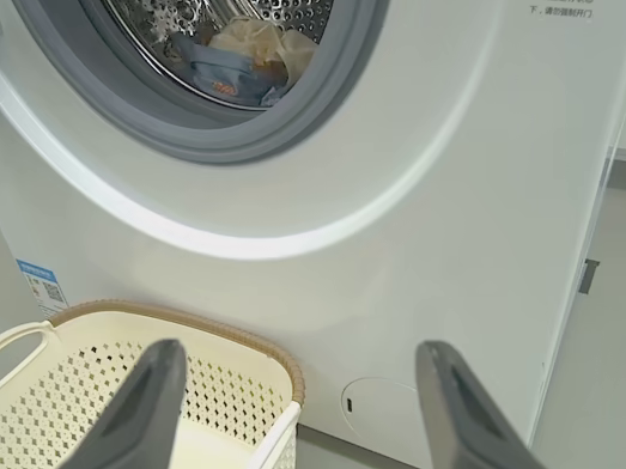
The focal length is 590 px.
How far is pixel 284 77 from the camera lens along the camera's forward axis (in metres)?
0.629

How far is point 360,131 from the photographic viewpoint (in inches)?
16.58

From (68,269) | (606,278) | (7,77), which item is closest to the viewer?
(7,77)

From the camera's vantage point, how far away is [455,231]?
1.322 feet

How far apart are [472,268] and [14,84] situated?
434 millimetres

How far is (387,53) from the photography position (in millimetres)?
389

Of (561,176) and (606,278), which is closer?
(561,176)

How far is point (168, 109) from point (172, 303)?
180mm

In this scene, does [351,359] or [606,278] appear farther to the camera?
[606,278]

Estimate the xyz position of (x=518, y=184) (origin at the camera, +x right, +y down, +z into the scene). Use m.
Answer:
(0.122, -0.029, 0.370)

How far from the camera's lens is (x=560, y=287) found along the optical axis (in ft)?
1.285

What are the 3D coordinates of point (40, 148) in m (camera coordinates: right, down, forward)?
(-0.254, -0.080, 0.557)

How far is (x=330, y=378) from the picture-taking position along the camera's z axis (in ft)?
1.741

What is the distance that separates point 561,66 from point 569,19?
22 mm

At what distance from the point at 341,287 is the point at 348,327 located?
0.128ft

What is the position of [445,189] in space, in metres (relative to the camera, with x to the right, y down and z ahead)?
(0.083, -0.028, 0.392)

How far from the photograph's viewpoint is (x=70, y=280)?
0.643 m

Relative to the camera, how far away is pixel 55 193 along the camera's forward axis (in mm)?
575

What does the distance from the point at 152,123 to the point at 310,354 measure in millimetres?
237

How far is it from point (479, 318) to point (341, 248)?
0.368 feet

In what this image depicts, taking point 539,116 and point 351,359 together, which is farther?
point 351,359

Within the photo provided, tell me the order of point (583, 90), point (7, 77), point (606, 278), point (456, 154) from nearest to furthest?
1. point (583, 90)
2. point (456, 154)
3. point (7, 77)
4. point (606, 278)

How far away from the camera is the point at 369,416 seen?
53.5cm
